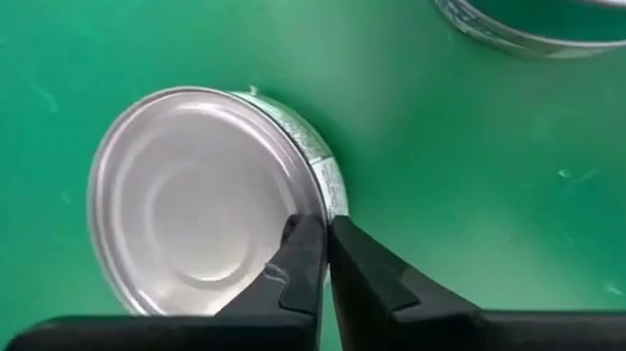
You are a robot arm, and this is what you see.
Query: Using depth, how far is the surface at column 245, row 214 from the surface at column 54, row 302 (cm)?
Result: They're about 14.3 cm apart.
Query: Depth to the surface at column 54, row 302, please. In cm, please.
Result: That's 19.2 cm.
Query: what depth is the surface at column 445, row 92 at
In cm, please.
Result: Estimated at 12.4 cm.
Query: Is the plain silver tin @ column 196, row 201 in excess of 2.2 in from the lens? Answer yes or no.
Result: yes
